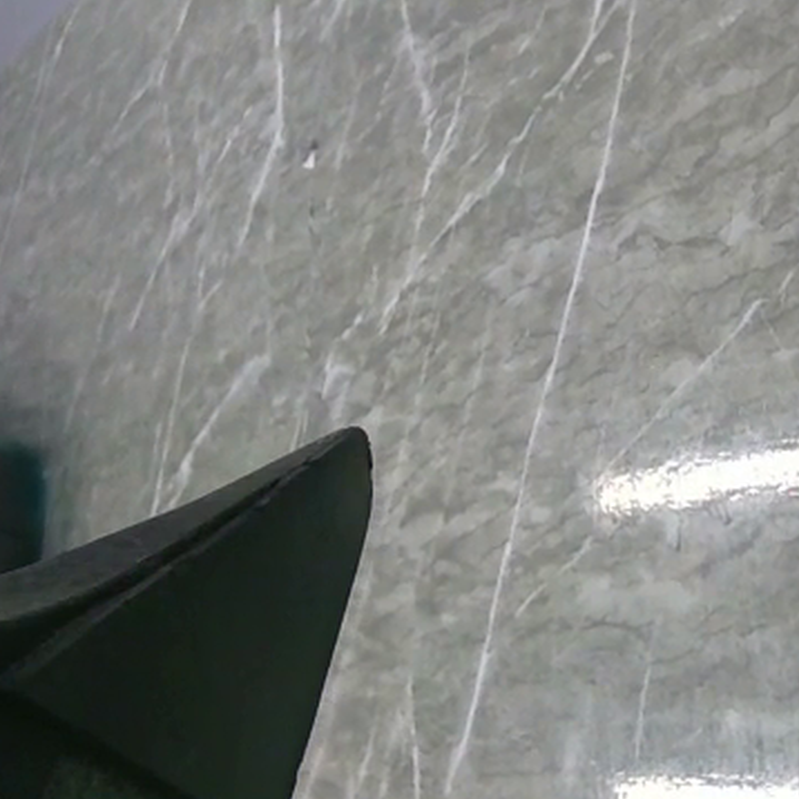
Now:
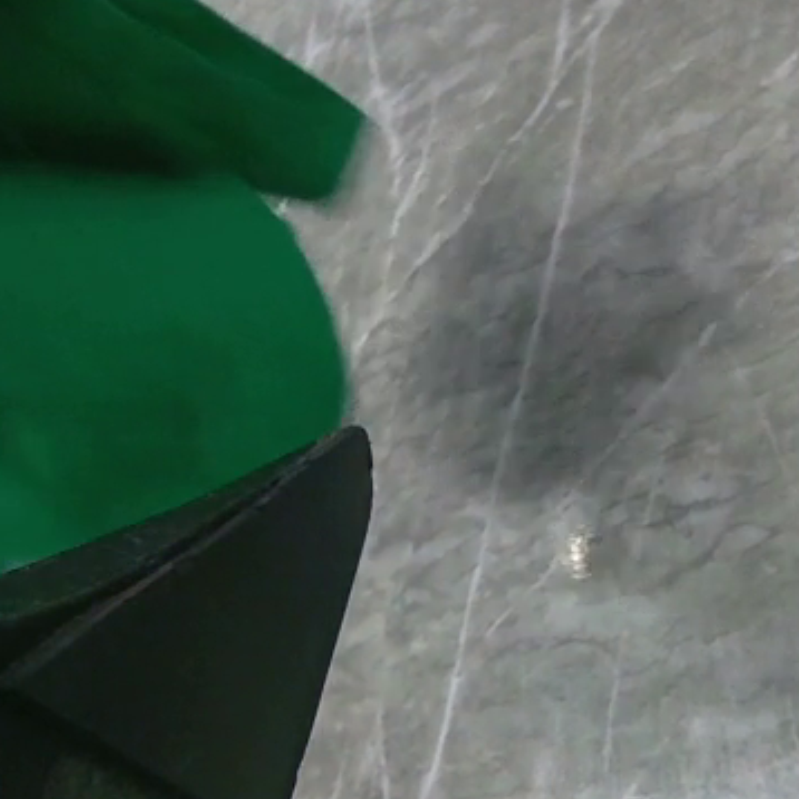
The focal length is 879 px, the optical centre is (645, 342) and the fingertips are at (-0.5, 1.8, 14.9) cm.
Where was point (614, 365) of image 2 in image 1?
[652, 340]
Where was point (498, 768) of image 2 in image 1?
[528, 747]
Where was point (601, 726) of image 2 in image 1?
[633, 712]
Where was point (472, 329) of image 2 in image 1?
[504, 295]
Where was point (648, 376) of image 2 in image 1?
[687, 353]
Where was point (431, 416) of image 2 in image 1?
[462, 385]
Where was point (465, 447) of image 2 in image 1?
[496, 418]
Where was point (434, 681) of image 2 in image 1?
[463, 655]
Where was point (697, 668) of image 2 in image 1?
[733, 660]
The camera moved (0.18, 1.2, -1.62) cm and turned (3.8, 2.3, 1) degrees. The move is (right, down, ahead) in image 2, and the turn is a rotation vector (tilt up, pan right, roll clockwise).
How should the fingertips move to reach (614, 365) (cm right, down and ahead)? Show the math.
In image 1: (652, 340)
Lens distortion: small
Corrected for the turn = (652, 340) rotated by (-3.8, -2.3, -1) degrees = (617, 399)
Disparity in y = 399 − 365 = 34 px
Pixels from centre = 399 − 342 = 57 px
Depth = (focal length × move down − pixels from centre × move ahead) ÷ disparity = (879 × 1.2 − 57 × (-1.62)) ÷ 34 = (1054.8 − (-92.34)) ÷ 34 = 1147.14 ÷ 34 = 33.7 cm
Right of the camera = (x − centre x) × depth ÷ focal length = (614 − 645) × 33.7 ÷ 879 = -1.2 cm
Down from the camera = (y − centre y) × depth ÷ focal length = (365 − 342) × 33.7 ÷ 879 = 0.9 cm
From the fingertips = (right, down, depth) − fingertips = (-1.2, 0.9, 33.7) − (-0.5, 1.8, 14.9) = (-0.7, -0.9, 18.8) cm
If I closed now, would that point be between the fingertips? no
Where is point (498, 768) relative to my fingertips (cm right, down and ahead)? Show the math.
In image 1: (528, 747)
Lens distortion: small
Corrected for the turn = (528, 747) rotated by (-3.8, -2.3, -1) degrees = (495, 825)
Disparity in y = 825 − 768 = 57 px
Pixels from centre = 825 − 342 = 483 px
Depth = (focal length × move down − pixels from centre × move ahead) ÷ disparity = (879 × 1.2 − 483 × (-1.62)) ÷ 57 = (1054.8 − (-782.46)) ÷ 57 = 1837.26 ÷ 57 = 32.2 cm
Right of the camera = (x − centre x) × depth ÷ focal length = (498 − 645) × 32.2 ÷ 879 = -5.4 cm
Down from the camera = (y − centre y) × depth ÷ focal length = (768 − 342) × 32.2 ÷ 879 = 15.6 cm
From the fingertips = (right, down, depth) − fingertips = (-5.4, 15.6, 32.2) − (-0.5, 1.8, 14.9) = (-4.9, 13.8, 17.3) cm
If I closed now, would that point be between the fingertips? no
